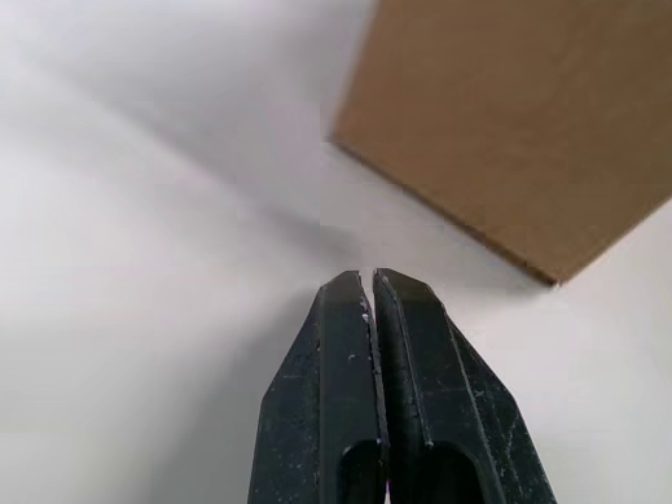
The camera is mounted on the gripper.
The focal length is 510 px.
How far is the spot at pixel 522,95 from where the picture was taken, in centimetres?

8.3 centimetres or so.

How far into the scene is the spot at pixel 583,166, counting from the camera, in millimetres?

It's 87 millimetres away.

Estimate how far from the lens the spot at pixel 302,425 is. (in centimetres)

6.1 centimetres.

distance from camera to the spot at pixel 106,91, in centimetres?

I'd say 11.6 centimetres.

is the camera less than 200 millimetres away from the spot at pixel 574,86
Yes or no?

yes

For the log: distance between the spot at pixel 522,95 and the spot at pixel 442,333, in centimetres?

That's roughly 4.2 centimetres.

